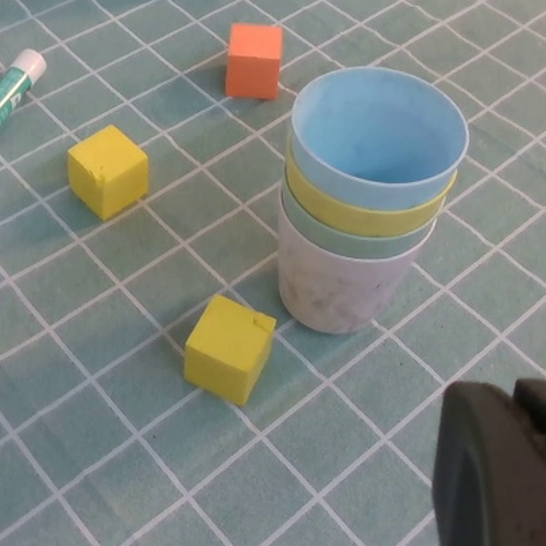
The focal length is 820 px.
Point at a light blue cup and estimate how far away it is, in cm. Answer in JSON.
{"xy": [382, 140], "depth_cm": 39.2}
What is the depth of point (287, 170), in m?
0.379
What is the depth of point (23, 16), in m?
0.622
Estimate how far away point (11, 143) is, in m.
0.537
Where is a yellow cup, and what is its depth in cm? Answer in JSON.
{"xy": [360, 221], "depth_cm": 35.5}
